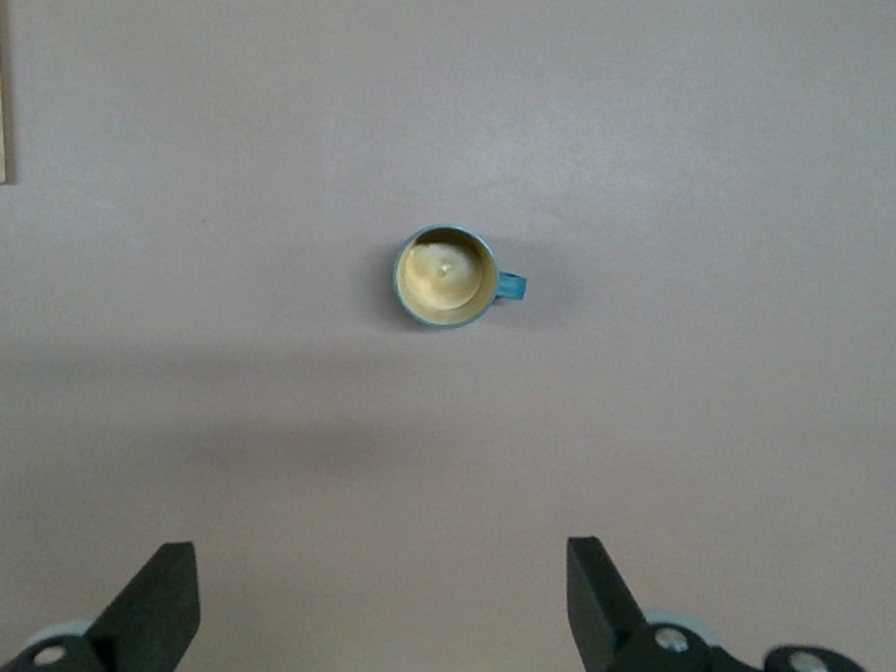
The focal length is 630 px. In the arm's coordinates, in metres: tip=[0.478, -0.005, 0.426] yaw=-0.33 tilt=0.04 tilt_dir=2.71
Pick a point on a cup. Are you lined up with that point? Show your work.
Cup: at (447, 276)
Going straight down, the gripper lands at: (429, 331)
Error right in the picture ≈ 0.017 m
Error up in the picture ≈ 0.051 m
Picture right, in the arm's axes = (cos(yaw), sin(yaw)) = (cos(-0.33), sin(-0.33)) = (0.946, -0.324)
Picture up, in the arm's axes = (-sin(yaw), cos(yaw)) = (0.324, 0.946)
Move = error right * picture right + error up * picture up = 0.017 * (0.946, -0.324) + 0.051 * (0.324, 0.946) = (0.033, 0.043) m
Target = tip + move = (0.478, -0.005) + (0.033, 0.043) = (0.511, 0.038) m
Length of the move = sqrt(0.033^2 + 0.043^2) = 0.054 m
Lined up (within 0.02 m)? 0.054 >= 0.02, so no
